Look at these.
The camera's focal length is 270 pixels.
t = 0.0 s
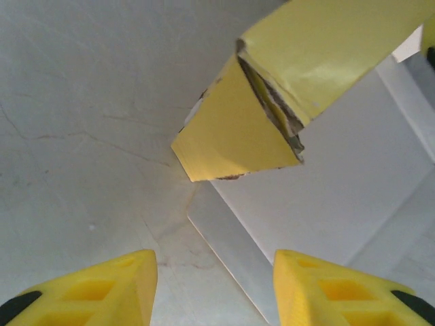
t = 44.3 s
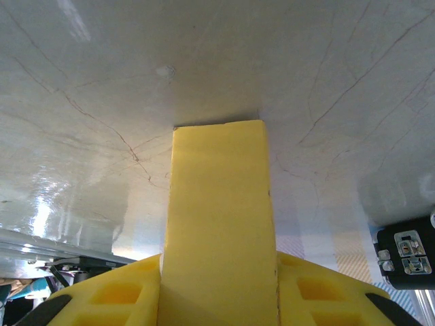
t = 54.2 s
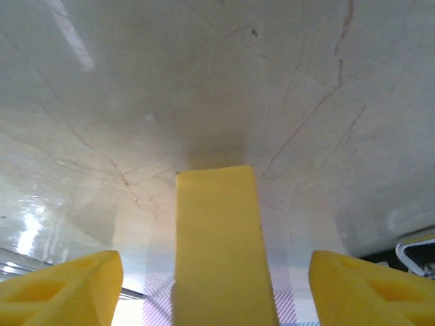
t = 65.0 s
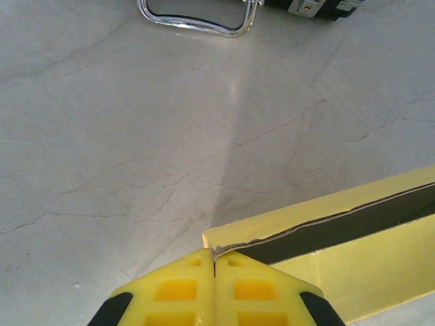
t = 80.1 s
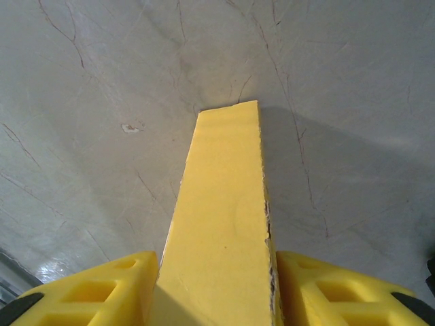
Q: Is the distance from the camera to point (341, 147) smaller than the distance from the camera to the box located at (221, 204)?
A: No
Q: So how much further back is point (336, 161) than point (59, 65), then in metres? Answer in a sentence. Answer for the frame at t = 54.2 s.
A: Point (336, 161) is 0.049 m farther back.
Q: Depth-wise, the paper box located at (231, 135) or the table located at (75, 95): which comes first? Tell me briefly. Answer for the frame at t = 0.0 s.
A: Closer: the paper box
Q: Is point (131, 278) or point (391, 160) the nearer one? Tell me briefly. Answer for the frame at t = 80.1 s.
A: Looks like point (131, 278).
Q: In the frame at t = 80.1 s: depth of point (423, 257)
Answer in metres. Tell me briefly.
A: Maybe 0.211 m.
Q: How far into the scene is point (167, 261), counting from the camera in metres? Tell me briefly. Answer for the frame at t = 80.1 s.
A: Somewhere near 0.076 m.
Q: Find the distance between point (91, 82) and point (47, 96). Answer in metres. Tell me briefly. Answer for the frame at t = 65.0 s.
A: Close to 0.037 m.
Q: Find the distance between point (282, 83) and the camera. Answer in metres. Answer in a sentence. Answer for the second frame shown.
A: I'd estimate 0.074 m.
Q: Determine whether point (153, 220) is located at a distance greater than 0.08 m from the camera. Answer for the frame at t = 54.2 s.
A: Yes
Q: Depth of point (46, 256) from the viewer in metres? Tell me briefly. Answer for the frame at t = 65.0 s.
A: Depth: 0.204 m.
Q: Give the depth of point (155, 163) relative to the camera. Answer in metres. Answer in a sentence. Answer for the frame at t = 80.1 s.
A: I'd say 0.162 m.
